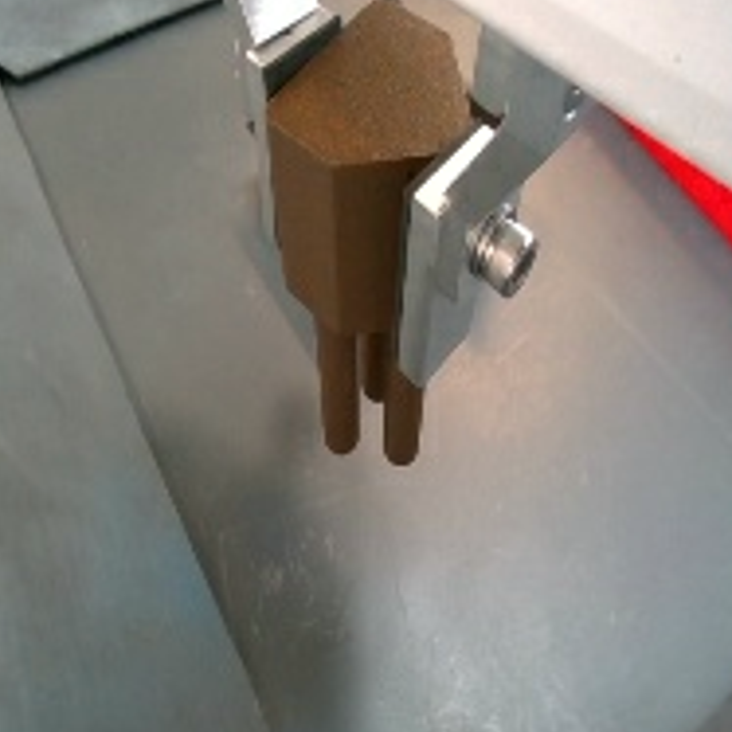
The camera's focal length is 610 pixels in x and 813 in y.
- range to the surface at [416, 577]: 27 cm
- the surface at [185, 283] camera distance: 36 cm
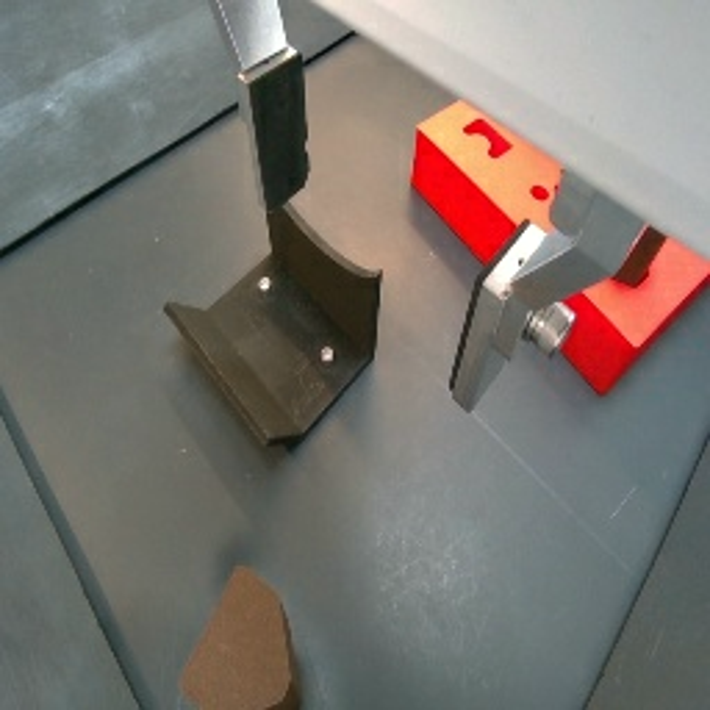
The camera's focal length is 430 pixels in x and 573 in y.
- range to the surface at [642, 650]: 24 cm
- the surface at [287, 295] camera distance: 36 cm
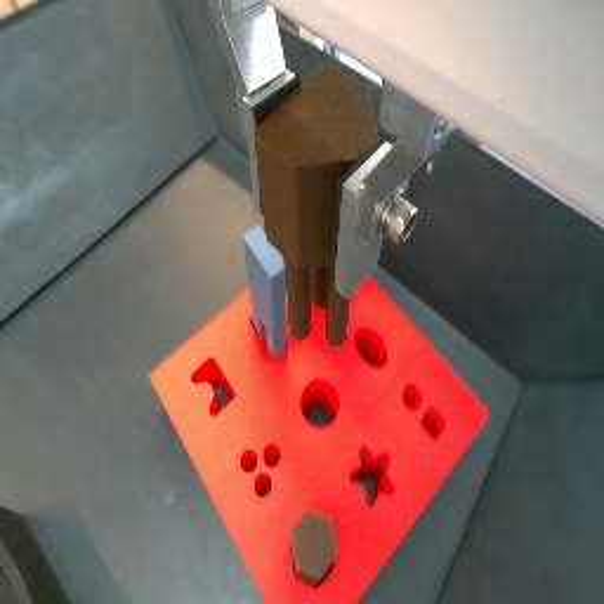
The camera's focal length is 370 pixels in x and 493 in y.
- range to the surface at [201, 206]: 51 cm
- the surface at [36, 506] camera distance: 35 cm
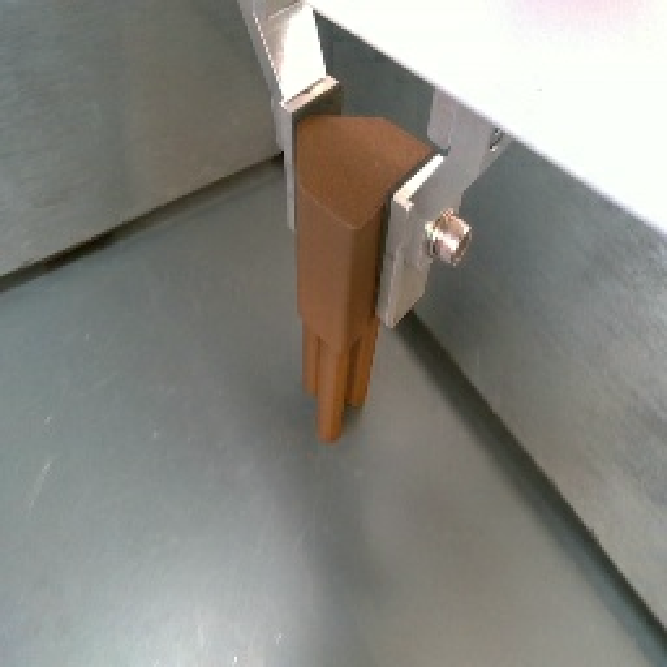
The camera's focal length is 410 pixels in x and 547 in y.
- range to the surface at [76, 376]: 19 cm
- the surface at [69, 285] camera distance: 22 cm
